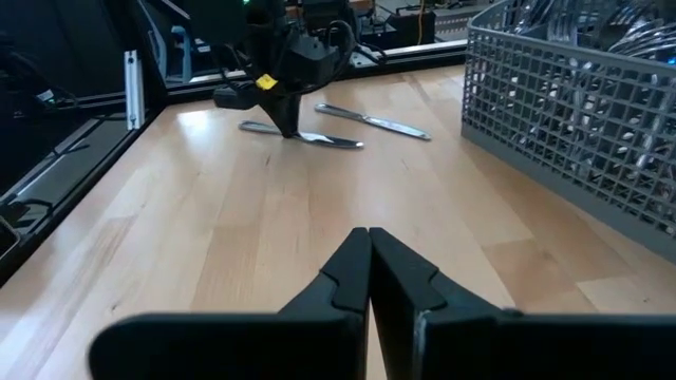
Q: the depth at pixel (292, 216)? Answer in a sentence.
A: I'd estimate 13.5 inches.
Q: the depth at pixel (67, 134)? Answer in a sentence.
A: I'd estimate 23.3 inches.
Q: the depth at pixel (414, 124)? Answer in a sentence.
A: I'd estimate 19.1 inches.
